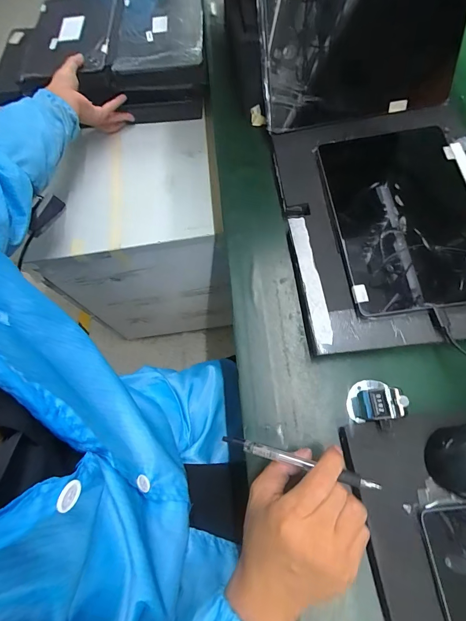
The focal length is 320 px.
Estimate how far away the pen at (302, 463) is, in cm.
29.9
